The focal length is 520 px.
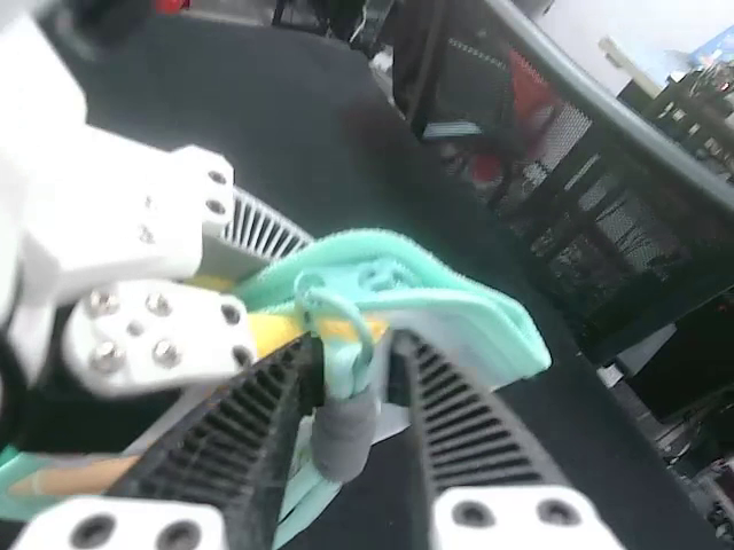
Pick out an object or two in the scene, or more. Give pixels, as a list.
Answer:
- tan stick [70, 476]

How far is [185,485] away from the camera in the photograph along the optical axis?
0.281 feet

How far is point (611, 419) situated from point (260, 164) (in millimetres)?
402

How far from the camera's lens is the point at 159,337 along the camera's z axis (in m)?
0.099

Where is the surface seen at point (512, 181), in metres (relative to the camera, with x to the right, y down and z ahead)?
(0.211, -0.120, 0.724)

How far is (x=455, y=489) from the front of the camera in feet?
0.269

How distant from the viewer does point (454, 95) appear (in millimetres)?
732

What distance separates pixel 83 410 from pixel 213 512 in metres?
0.037

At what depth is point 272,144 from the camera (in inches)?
20.84

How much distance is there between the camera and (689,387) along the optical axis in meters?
1.644

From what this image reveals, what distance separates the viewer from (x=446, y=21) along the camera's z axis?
2.205 ft

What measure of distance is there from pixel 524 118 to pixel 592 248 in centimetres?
18.8

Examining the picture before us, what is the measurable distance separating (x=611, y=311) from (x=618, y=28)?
1681 millimetres

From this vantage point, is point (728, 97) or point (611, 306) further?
point (728, 97)

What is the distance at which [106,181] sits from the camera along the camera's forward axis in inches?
4.19

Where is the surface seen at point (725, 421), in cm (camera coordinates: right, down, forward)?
(125.9, 52.7, 179.3)

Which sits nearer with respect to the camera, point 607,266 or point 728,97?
point 607,266

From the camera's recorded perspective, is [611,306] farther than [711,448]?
No
